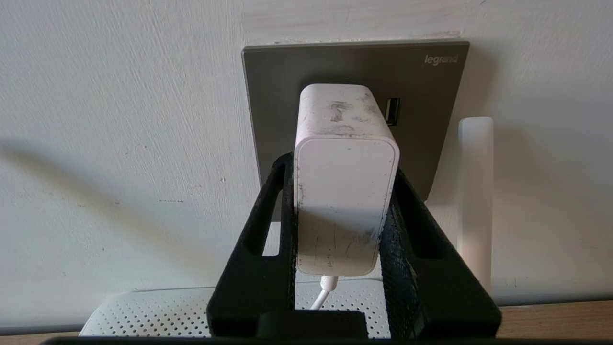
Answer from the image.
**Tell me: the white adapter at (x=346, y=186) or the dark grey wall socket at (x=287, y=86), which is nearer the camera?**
The white adapter.

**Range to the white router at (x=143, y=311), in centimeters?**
20.8 cm.

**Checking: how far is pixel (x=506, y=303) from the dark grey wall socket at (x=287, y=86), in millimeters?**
253 mm.

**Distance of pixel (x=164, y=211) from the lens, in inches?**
7.0 in.

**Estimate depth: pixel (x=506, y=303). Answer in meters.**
0.252 m.

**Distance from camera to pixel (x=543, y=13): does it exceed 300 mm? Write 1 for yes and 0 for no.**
0

